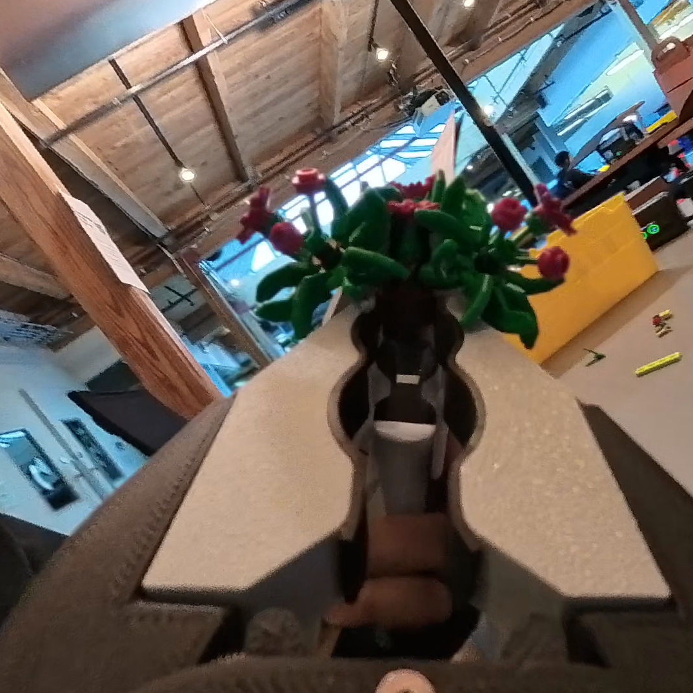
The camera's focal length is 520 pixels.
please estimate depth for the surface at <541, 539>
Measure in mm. Roughly 67 mm.
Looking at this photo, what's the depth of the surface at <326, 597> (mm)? Roughly 73 mm.
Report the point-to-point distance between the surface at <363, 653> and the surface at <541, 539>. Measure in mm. Roughly 139 mm.
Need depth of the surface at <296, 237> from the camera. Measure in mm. Roughly 127 mm.
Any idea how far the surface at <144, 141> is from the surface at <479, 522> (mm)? Roughly 5391 mm.
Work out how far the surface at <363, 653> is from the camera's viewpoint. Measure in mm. Roughly 179 mm.
